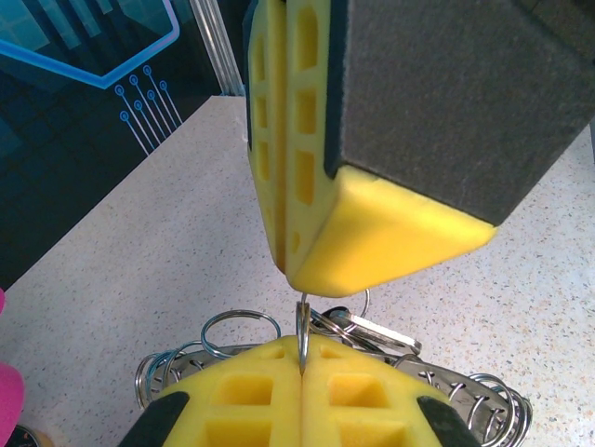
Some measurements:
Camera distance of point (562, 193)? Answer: The depth is 430 mm.
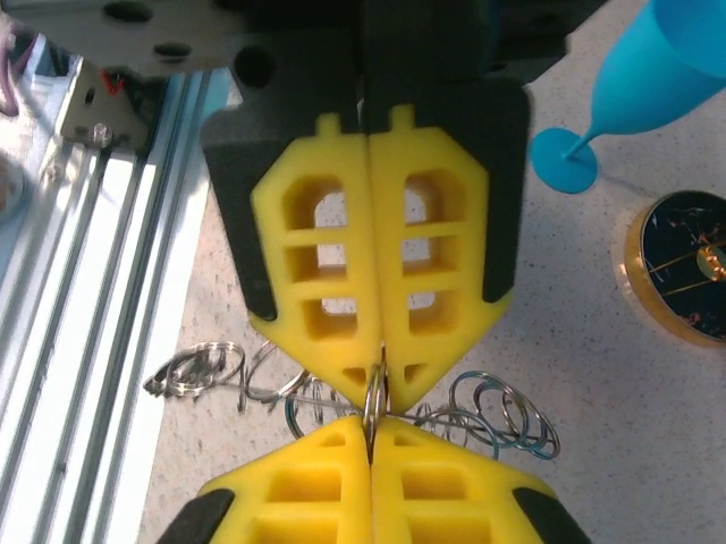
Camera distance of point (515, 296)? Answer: The depth is 398 mm.
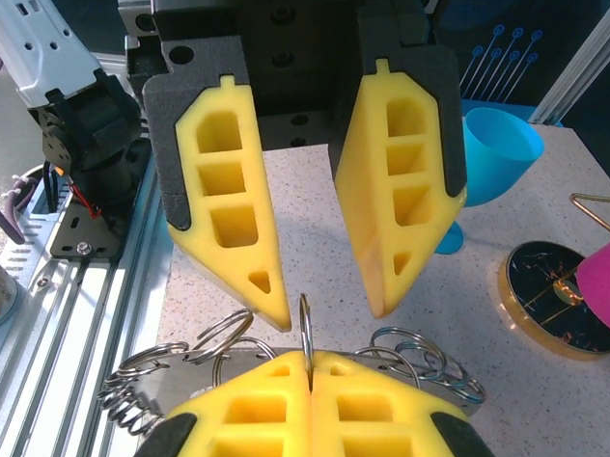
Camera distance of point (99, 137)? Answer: The depth is 358 mm.
